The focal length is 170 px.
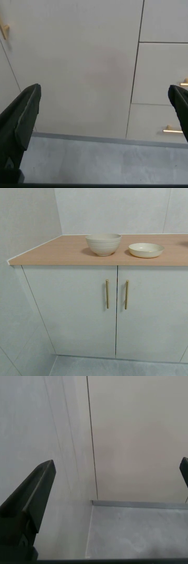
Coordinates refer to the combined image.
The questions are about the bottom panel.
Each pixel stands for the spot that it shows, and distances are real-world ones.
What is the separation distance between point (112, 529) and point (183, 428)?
52.6cm

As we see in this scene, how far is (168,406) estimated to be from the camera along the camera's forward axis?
48.8 cm

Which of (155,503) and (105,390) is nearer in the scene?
(105,390)

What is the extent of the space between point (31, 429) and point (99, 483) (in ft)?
1.640

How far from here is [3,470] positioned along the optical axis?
7.60 inches

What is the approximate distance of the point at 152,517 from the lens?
81.3 cm

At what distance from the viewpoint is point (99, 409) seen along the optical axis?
514 millimetres

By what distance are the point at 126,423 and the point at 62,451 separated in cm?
25.7

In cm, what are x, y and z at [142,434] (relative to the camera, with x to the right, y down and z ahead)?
(16.2, -11.6, 55.5)

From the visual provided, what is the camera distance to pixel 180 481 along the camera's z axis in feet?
2.204

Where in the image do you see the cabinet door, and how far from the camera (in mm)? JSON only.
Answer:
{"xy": [149, 438], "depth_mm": 561}

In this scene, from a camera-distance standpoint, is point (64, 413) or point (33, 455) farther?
point (64, 413)

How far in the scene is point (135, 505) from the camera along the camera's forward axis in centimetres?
84.9

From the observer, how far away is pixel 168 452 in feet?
1.929

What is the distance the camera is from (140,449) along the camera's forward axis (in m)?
0.592

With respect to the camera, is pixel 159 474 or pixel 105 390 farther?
pixel 159 474

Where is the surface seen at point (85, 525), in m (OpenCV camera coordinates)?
(-0.032, 0.220, 0.676)

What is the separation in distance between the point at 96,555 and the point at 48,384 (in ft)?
2.176
